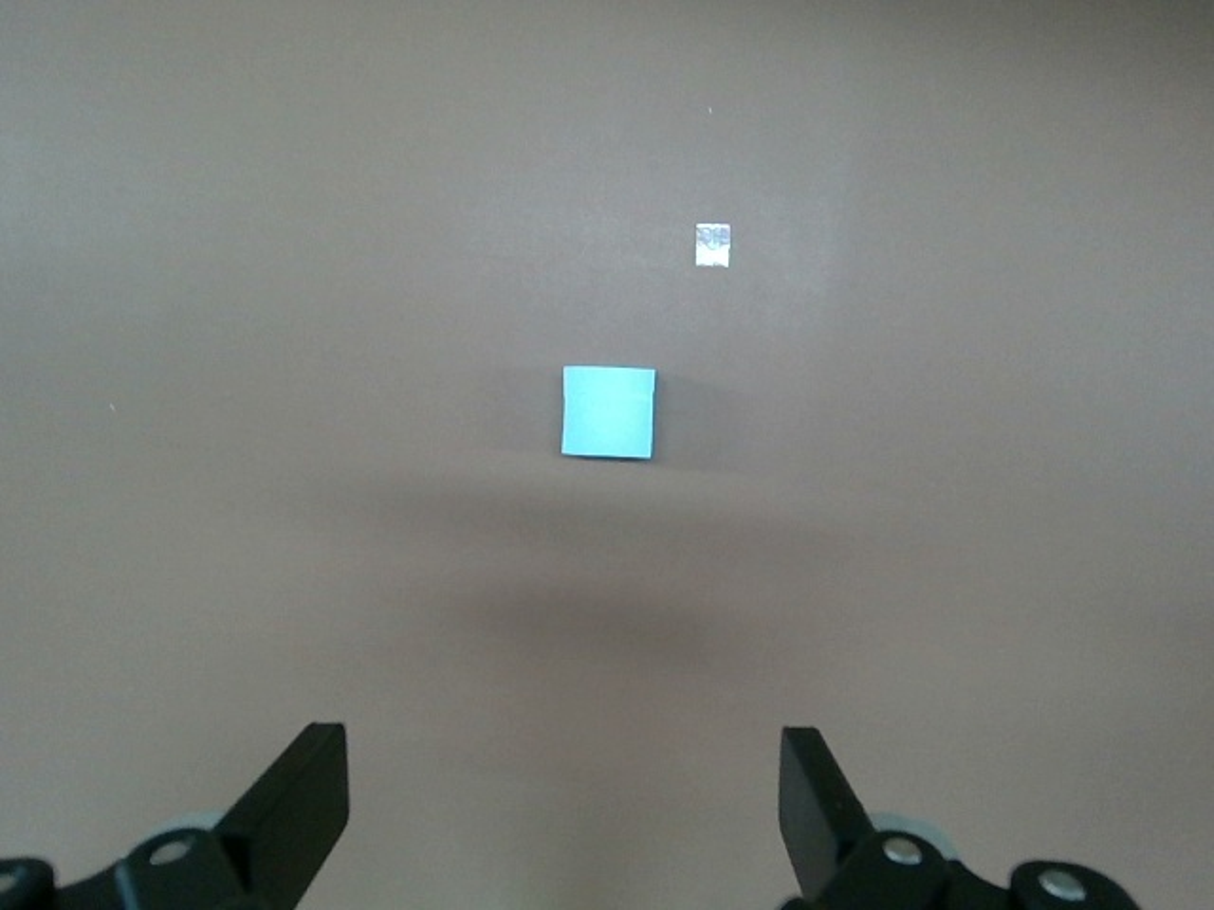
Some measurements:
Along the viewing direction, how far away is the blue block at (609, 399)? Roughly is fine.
Around 52 cm

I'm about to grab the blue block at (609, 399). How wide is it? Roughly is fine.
Around 6 cm

